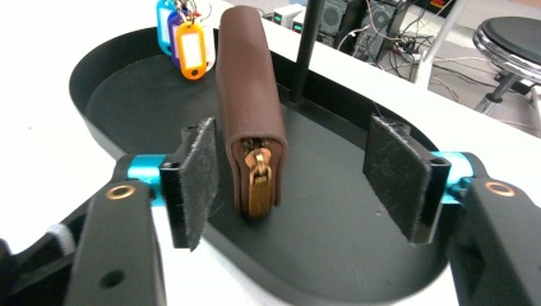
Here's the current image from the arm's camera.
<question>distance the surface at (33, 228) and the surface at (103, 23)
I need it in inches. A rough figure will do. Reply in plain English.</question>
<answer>The 3D distance between the surface at (33, 228) and the surface at (103, 23) comes to 10in.</answer>
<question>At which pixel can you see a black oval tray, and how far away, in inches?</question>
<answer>(357, 255), 6in</answer>
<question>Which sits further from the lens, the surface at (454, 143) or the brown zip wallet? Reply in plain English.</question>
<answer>Seen from the camera, of the brown zip wallet and the surface at (454, 143) the further one is the surface at (454, 143).</answer>
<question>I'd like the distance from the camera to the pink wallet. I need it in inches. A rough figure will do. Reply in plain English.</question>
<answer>I can't answer that: there isn't a pink wallet in the photo.</answer>
